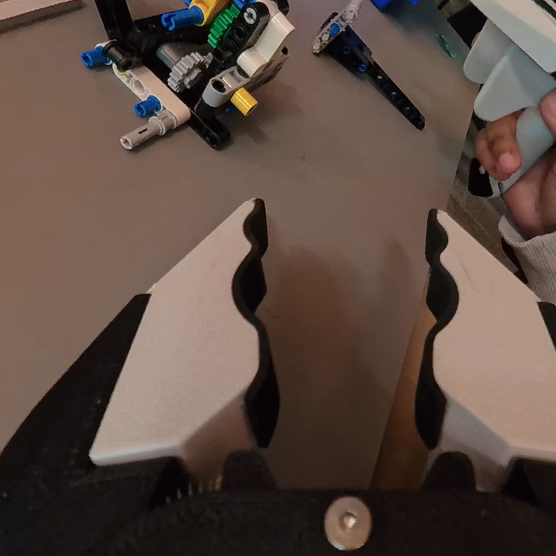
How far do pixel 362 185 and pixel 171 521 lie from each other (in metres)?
0.203

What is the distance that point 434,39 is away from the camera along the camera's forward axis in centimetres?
40.4

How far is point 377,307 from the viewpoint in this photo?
0.645 feet

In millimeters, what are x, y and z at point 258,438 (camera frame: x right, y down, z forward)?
(-2, 29, 80)

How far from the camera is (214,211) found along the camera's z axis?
0.554 ft

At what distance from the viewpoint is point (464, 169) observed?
41.5cm

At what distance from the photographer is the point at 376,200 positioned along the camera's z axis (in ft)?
0.754

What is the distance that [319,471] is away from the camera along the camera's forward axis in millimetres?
150

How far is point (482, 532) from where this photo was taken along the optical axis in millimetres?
48

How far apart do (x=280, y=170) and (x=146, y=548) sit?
0.167 metres

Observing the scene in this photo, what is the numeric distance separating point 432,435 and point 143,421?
5.2 cm

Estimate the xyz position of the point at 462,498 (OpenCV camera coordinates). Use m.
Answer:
(0.025, 0.028, 0.051)

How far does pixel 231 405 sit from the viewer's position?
7.2 cm

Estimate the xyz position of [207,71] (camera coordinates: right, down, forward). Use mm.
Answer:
(-26, -85, 166)

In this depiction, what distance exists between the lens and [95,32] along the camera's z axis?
6.74 inches
